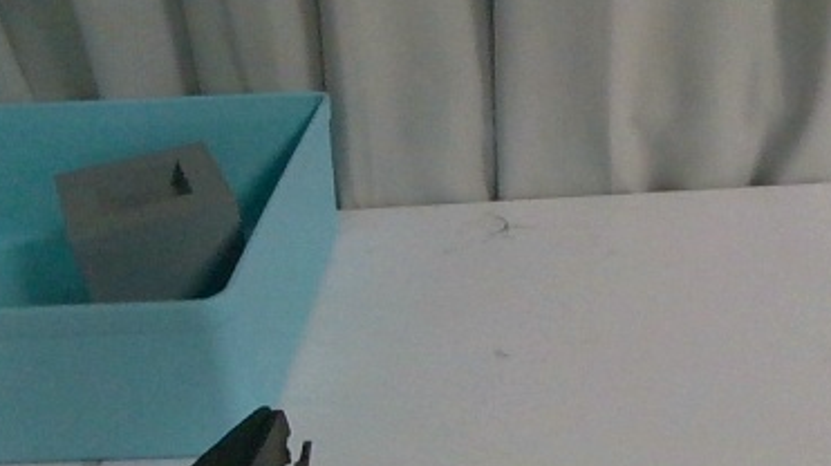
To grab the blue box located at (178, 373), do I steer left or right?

left

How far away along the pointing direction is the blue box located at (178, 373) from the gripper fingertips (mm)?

251

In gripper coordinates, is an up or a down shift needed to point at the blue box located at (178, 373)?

down

